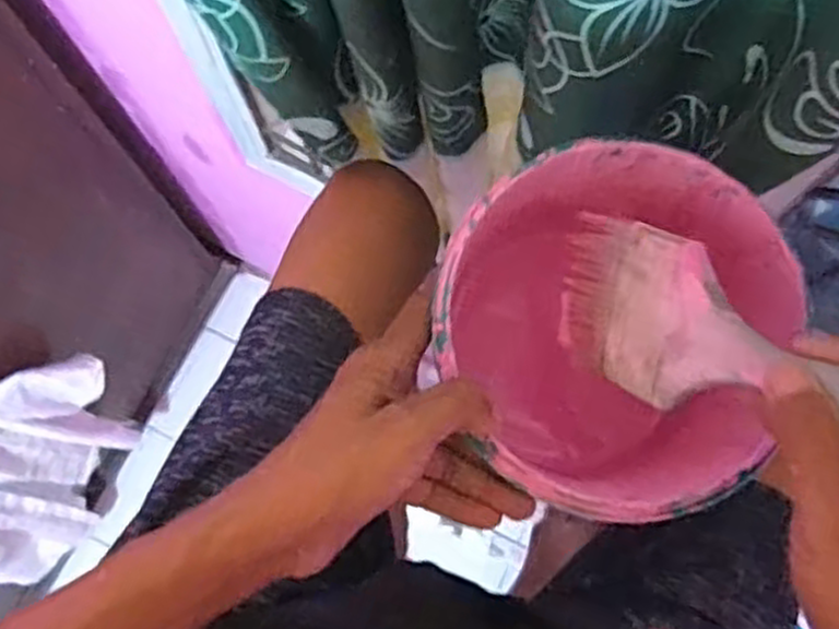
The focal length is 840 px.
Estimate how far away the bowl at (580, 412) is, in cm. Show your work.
Opposite edges: (431, 321), (807, 321)
Physical size ~ 18.8 cm
Size in pixels = 807 - 431 = 376 px
Depth = focal length * physical size / size in pixels = 840 * 18.8 / 376 = 42.0 cm
